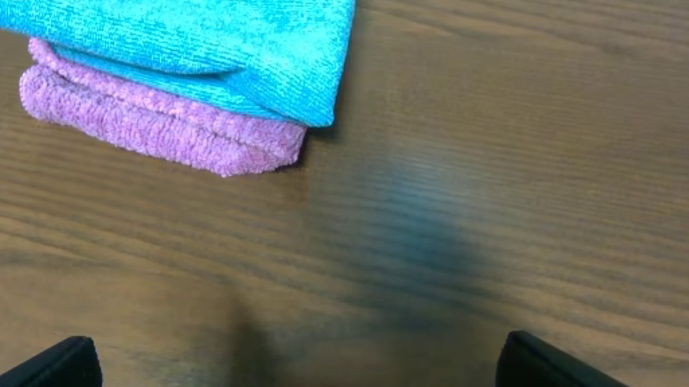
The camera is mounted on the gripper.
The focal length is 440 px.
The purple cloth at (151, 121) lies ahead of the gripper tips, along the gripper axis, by 14 centimetres.
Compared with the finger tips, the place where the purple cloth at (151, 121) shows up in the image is higher.
